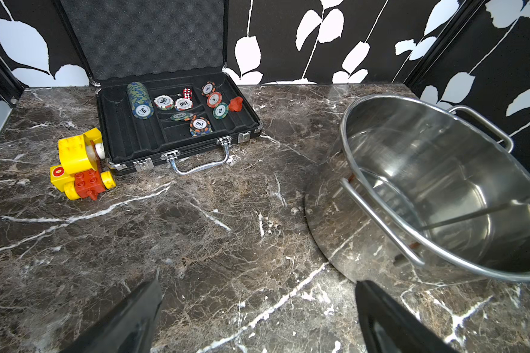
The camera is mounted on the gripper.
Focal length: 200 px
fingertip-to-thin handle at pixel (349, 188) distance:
16 cm.
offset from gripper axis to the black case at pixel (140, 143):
Left 22 cm; down 3 cm.
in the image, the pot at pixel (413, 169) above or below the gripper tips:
Above.
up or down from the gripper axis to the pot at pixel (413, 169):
Down.
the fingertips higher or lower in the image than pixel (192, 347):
Higher.
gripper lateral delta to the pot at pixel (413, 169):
Right 30 cm.
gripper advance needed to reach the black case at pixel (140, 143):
30 cm.
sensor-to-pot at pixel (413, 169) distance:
39 cm.
